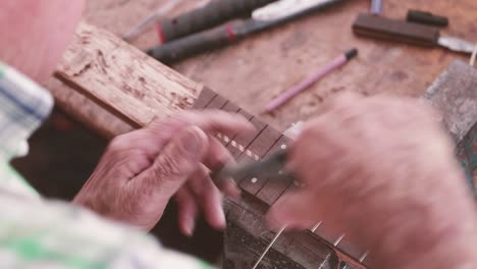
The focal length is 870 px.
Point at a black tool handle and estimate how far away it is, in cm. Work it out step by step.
Position in the image: (194, 44)
Endpoints: (152, 56), (235, 33)
Size in the image = √((235 - 152)² + (56 - 33)²) = 86 px
True size ≈ 11.7 cm
Depth = focal length · true size / size in the image = 870 · 11.7 / 86 = 118.4 cm
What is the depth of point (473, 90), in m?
1.043
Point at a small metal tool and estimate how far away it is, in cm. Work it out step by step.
Position in the image: (256, 169)
Endpoints: (211, 176), (285, 163)
Size in the image = √((285 - 211)² + (176 - 163)²) = 75 px
True size ≈ 8.2 cm
Depth = focal length · true size / size in the image = 870 · 8.2 / 75 = 95.1 cm
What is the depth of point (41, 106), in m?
0.739
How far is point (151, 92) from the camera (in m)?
1.082
